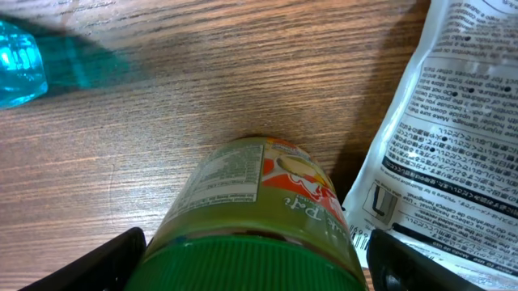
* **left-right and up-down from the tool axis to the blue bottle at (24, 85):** Left by 8 centimetres, up by 5 centimetres
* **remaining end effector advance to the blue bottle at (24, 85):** 2 centimetres
